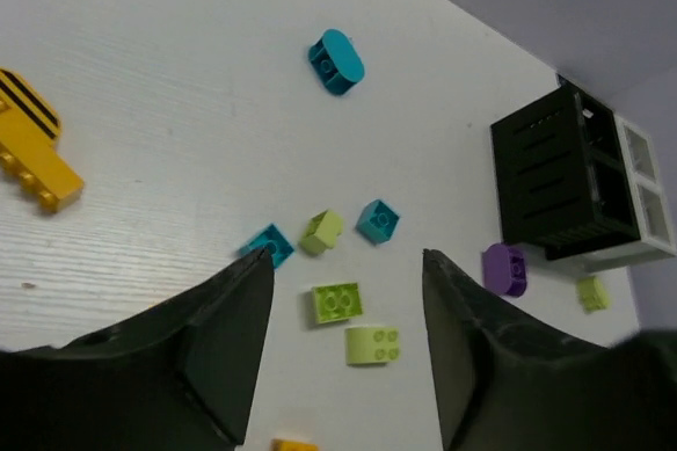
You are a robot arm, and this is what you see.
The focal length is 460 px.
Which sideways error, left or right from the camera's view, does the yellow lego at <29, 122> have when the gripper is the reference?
left
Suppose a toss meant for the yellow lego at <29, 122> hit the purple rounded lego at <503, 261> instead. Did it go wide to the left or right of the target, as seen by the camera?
right
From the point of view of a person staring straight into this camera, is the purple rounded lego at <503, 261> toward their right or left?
left
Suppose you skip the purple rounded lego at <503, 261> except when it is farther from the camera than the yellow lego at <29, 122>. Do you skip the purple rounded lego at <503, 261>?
no
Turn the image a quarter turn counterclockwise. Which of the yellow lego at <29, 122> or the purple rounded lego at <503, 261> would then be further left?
the yellow lego
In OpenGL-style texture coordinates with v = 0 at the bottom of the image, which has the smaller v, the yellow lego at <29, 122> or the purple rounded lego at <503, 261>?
the purple rounded lego
